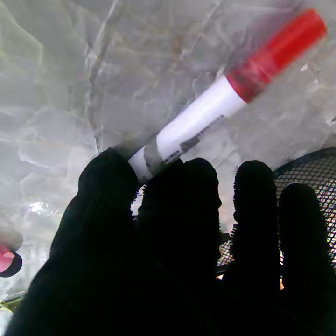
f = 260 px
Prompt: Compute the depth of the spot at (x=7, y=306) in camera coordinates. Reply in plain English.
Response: 33.3 cm or so.

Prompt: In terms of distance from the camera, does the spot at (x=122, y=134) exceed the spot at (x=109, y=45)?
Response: Yep

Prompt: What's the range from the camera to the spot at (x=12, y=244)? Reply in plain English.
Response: That's 18.3 cm.

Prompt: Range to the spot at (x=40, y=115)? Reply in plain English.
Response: The camera is 9.6 cm from the spot at (x=40, y=115).

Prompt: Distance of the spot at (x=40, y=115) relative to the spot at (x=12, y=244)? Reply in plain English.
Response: My estimate is 12.7 cm.

